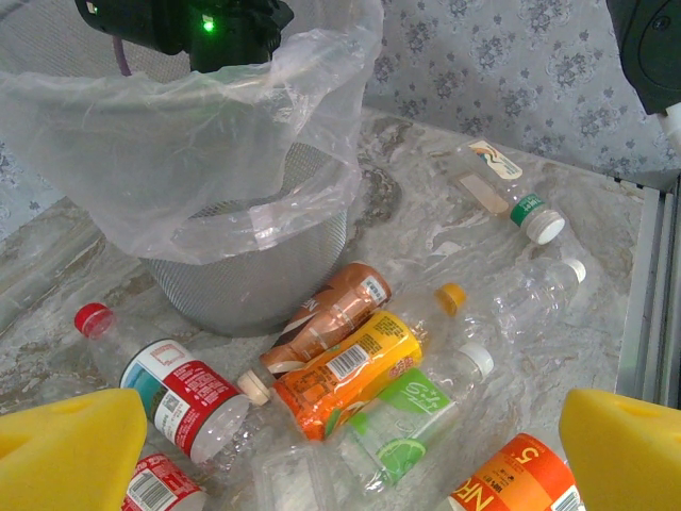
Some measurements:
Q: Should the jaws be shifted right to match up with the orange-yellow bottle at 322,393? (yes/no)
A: No
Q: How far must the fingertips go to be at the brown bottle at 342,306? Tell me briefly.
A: About 29.2 centimetres straight-line.
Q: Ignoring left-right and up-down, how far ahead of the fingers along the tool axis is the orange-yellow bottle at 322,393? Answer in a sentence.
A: It's 18.2 centimetres.
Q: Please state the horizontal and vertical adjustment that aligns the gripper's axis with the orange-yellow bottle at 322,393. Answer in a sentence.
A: Move 2.1 centimetres left and 16.9 centimetres down.
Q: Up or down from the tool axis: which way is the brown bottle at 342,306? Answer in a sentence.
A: It's down in the gripper's frame.
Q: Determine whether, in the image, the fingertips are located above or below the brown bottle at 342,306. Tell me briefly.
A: In the image, the fingertips are below the brown bottle at 342,306.
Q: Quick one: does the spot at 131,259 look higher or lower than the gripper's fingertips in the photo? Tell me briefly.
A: The spot at 131,259 is higher in the photo.
